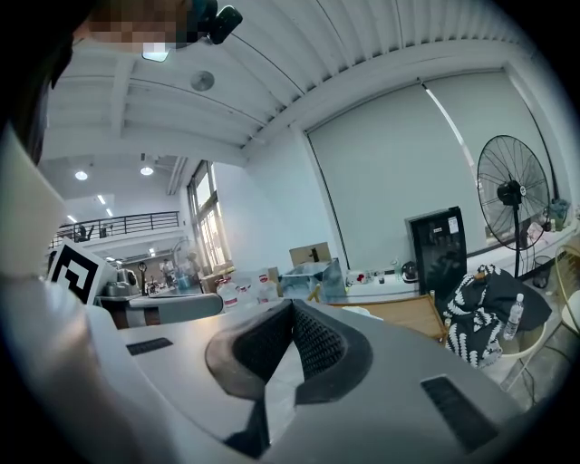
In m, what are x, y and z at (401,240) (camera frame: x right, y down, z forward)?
(1.220, 0.079, 1.283)

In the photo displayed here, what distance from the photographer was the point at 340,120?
1470mm

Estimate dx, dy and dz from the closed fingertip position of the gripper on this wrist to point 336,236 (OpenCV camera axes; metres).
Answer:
(0.550, -0.010, 1.525)

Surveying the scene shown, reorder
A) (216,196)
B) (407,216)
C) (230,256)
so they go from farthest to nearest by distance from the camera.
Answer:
(216,196) → (230,256) → (407,216)

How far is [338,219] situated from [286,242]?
792 mm

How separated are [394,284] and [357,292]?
43.6 cm

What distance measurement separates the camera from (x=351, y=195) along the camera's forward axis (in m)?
1.570

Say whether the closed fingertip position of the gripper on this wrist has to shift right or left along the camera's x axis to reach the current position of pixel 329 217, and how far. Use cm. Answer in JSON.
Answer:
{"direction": "right", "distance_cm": 45.2}

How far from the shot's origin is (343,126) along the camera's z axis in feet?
4.822

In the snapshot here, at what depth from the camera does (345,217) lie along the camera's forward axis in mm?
1647

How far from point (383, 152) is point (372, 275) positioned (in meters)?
1.438

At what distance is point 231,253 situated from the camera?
2943mm

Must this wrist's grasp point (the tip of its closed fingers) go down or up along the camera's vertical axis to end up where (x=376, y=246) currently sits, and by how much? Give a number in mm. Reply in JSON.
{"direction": "down", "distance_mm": 96}

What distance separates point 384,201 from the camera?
134.8 cm

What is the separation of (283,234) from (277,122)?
1.705 meters

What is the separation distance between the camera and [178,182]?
497.4 centimetres

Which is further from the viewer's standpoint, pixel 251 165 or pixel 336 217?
pixel 251 165

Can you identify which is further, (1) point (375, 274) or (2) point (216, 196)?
(2) point (216, 196)

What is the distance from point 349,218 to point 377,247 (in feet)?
1.605

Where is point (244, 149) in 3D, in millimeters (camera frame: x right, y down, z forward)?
(-882, -1525, 2181)

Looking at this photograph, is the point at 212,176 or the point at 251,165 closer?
the point at 251,165

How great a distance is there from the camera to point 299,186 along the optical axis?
5.706 feet

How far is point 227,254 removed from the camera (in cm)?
357.5

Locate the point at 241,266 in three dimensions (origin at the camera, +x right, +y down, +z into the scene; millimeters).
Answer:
(-1090, 713, 2759)

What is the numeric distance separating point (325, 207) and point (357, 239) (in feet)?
1.834

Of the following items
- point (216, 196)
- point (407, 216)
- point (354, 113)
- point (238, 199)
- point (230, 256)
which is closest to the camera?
point (407, 216)

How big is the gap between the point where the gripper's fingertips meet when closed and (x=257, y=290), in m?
1.934
